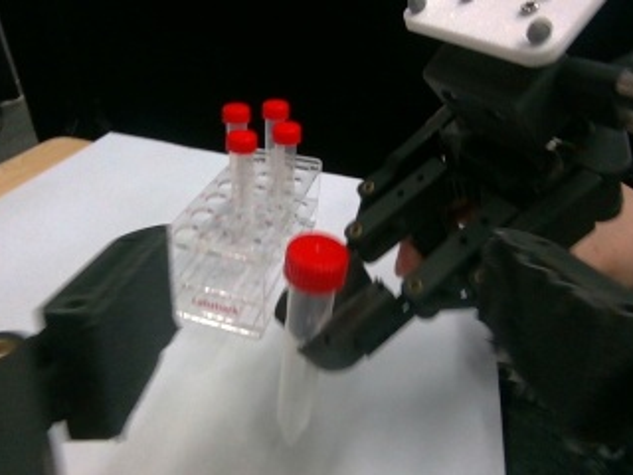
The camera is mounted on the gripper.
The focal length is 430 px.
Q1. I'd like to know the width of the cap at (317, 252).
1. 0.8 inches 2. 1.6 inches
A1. 1

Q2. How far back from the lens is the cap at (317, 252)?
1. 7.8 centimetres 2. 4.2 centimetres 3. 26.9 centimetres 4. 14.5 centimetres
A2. 4

